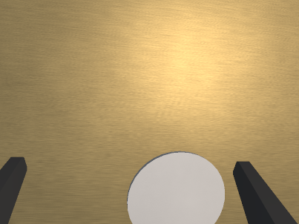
> What distance separates the coaster at x=175, y=198 from the camera?
(1) 23.7 centimetres (2) 50.3 centimetres
(1) 23.7 centimetres
> Compute the depth of the surface at x=123, y=219 in camera coordinates.
(1) 10.9 centimetres (2) 23.4 centimetres
(2) 23.4 centimetres
> Quick one: the surface at x=277, y=133 nearer the lens than the surface at x=1, y=22?
(1) No (2) Yes
(1) No
> Calculate the distance from the coaster at x=175, y=198 to the surface at x=1, y=22.
(1) 20.5 centimetres (2) 32.5 centimetres (3) 51.7 centimetres (4) 12.9 centimetres
(1) 20.5 centimetres
> Need depth of the surface at x=33, y=222 from the camera.
(1) 21.7 centimetres (2) 10.5 centimetres (3) 5.1 centimetres
(1) 21.7 centimetres
> Can you estimate how far the surface at x=271, y=37 is from the surface at x=112, y=110?
(1) 7.6 centimetres (2) 15.1 centimetres
(2) 15.1 centimetres
